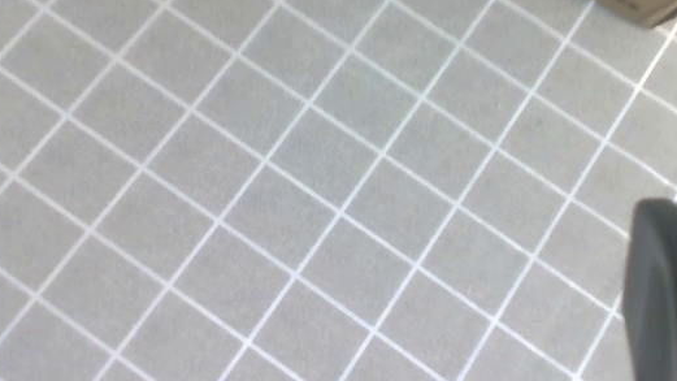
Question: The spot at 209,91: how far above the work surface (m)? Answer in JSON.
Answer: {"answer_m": 0.000}

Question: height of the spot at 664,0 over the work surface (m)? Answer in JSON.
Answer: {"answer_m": 0.041}

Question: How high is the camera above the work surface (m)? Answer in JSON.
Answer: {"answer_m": 0.404}

